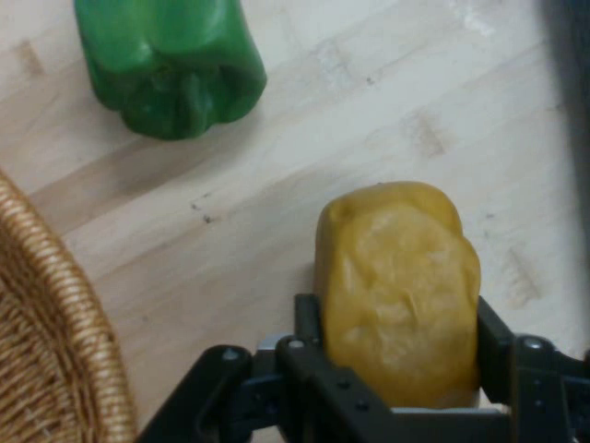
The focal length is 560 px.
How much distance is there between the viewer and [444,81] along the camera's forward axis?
0.820 ft

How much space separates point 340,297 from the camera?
15.3 centimetres

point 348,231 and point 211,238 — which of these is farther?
point 211,238

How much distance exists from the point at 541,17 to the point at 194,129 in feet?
0.53

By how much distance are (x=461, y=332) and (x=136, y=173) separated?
0.16 meters

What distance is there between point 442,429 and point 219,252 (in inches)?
5.99

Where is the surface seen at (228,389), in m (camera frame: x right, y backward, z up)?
(-0.014, -0.120, -0.036)

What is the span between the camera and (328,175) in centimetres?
24.6

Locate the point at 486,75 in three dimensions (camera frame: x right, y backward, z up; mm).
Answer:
(85, -250, 65)

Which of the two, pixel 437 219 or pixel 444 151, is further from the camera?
pixel 444 151

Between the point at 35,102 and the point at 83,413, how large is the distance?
13.9cm

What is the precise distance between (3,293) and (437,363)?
0.606 feet

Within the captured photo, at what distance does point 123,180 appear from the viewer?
24.9 cm

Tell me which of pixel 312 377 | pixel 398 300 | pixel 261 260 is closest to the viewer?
pixel 312 377

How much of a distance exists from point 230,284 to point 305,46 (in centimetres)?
11.3

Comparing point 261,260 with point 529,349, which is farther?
point 261,260

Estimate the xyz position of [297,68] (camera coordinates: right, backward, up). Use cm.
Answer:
(0.1, -25.4, 6.9)

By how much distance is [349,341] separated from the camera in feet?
0.49

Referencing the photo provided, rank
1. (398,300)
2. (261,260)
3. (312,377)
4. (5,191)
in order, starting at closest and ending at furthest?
(312,377) < (398,300) < (5,191) < (261,260)

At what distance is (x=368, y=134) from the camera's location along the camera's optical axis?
0.812ft

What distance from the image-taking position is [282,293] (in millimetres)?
238

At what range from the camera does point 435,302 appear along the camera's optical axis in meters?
0.15

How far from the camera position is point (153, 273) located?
0.24m
